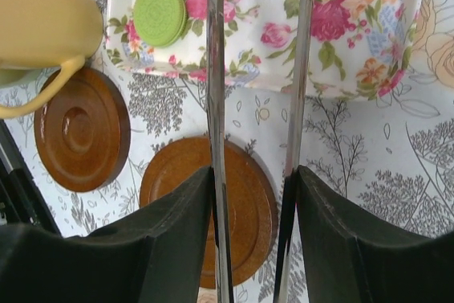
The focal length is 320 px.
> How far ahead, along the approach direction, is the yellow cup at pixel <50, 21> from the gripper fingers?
11.7 cm
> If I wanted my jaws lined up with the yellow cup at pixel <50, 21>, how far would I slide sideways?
14.2 cm to the left
